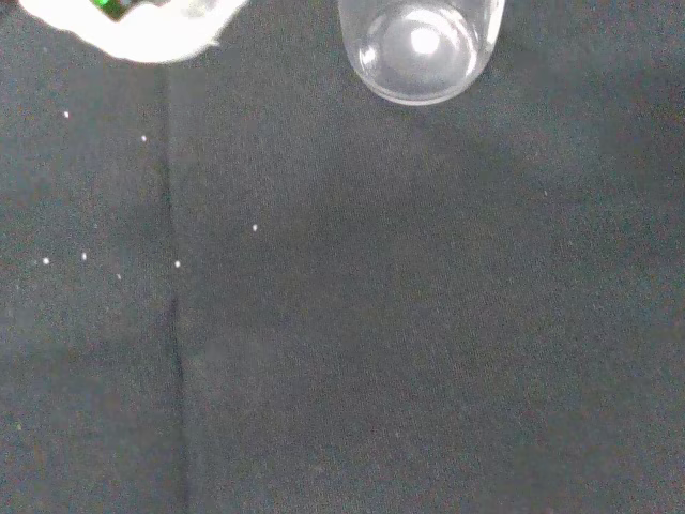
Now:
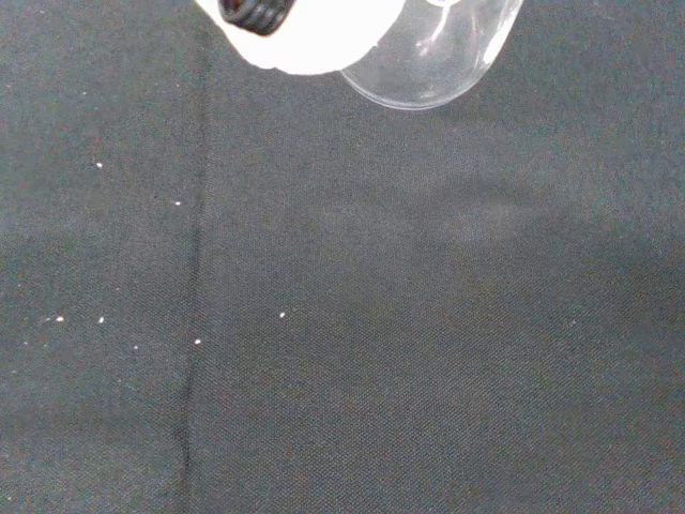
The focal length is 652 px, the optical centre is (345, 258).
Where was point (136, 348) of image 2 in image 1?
[119, 276]
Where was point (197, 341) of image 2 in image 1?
[177, 263]
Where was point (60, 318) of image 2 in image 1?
[46, 260]
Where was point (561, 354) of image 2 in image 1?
[534, 225]
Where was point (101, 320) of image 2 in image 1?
[83, 257]
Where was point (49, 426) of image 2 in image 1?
[47, 358]
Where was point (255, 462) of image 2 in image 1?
[244, 365]
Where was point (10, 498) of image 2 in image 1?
[18, 427]
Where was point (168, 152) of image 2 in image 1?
[129, 93]
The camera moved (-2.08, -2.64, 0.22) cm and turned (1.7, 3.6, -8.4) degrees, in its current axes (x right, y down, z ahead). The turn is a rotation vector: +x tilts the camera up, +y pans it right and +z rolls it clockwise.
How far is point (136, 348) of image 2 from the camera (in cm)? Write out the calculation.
Same point in image 1: (119, 276)
Lens distortion: small
Without the rotation = (119, 276) rotated by (-1.7, -3.6, 8.4) degrees = (70, 259)
Parallax in y = 259 - 348 = -89 px
Pixels from centre = 259 - 258 = 1 px
Depth = (focal length * move down - pixels from centre * move ahead) / parallax = (652 * (-2.64) - 1 * 0.22) / (-89) = (-1721.28 - 0.22) / (-89) = -1721.5 / (-89) = 19.3 cm
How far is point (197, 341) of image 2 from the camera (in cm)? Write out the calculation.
Same point in image 1: (177, 263)
Lens distortion: small
Without the rotation = (177, 263) rotated by (-1.7, -3.6, 8.4) degrees = (132, 254)
Parallax in y = 254 - 341 = -87 px
Pixels from centre = 254 - 258 = -4 px
Depth = (focal length * move down - pixels from centre * move ahead) / parallax = (652 * (-2.64) - (-4) * 0.22) / (-87) = (-1721.28 - (-0.88)) / (-87) = -1720.4 / (-87) = 19.8 cm
